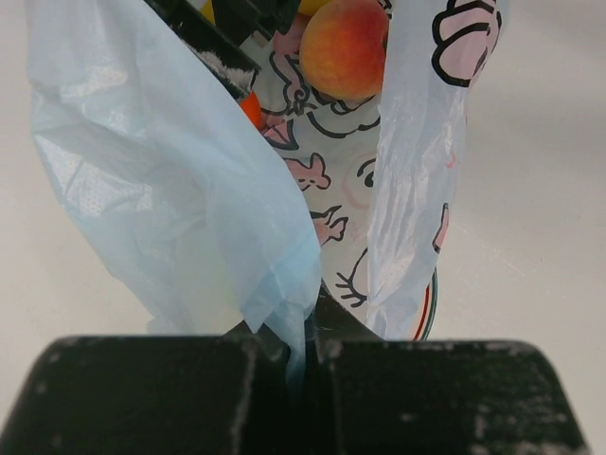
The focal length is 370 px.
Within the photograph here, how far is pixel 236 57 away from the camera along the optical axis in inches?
7.22

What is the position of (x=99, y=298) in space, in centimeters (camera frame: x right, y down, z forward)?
(-17.7, 6.4, 32.0)

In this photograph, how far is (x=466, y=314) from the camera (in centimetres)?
28.5

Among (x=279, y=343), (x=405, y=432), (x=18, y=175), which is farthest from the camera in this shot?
(x=18, y=175)

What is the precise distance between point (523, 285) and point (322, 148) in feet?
0.633

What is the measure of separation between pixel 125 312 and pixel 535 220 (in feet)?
1.134

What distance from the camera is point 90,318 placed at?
1.044ft

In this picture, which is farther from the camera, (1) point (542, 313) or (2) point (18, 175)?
(2) point (18, 175)

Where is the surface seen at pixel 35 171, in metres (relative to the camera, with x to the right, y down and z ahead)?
(-0.246, -0.049, 0.339)

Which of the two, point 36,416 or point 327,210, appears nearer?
point 36,416

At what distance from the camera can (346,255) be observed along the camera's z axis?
29.9 cm

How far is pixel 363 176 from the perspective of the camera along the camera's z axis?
0.986 feet

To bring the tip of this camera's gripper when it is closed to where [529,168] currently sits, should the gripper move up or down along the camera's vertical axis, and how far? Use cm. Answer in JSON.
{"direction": "up", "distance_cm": 6.3}

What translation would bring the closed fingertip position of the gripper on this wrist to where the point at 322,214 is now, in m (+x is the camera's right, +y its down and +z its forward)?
(0.018, -0.026, 0.154)

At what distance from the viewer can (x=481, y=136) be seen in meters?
0.299

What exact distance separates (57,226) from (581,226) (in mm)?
441

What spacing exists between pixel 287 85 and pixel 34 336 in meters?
0.312

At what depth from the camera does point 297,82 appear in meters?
0.320

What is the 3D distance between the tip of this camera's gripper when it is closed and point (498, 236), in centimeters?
21.0

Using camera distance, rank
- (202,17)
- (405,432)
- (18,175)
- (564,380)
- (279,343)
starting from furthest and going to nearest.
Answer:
1. (18,175)
2. (564,380)
3. (202,17)
4. (279,343)
5. (405,432)

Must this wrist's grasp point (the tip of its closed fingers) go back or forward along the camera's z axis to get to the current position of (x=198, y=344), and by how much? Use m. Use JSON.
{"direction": "back", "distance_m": 0.115}

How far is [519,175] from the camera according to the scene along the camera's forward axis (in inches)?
11.54

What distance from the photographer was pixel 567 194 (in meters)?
0.288

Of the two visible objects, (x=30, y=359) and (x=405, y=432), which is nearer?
(x=405, y=432)

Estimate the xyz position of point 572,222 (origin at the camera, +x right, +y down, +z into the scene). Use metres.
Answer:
(0.211, -0.002, 0.285)

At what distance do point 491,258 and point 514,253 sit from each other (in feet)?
0.059

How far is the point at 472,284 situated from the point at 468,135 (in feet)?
0.396
